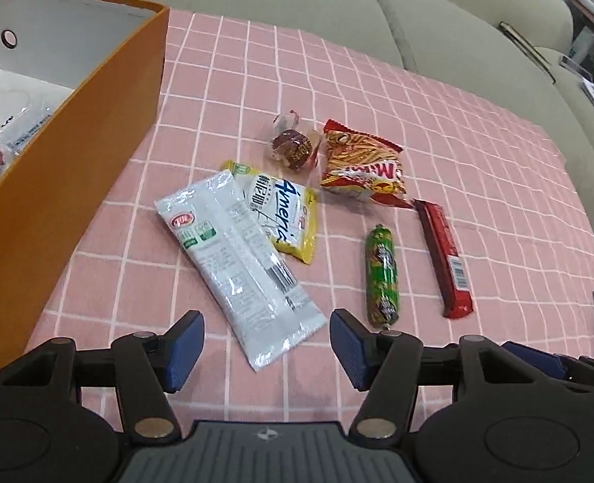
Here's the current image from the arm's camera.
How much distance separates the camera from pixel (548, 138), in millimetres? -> 678 millimetres
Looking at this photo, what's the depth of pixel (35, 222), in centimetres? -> 16.5 centimetres
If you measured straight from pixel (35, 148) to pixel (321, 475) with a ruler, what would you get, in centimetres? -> 17.2 centimetres
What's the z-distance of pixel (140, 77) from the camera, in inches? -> 9.3 inches
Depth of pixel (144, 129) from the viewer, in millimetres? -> 295 millimetres
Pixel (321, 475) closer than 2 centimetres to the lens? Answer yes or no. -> no
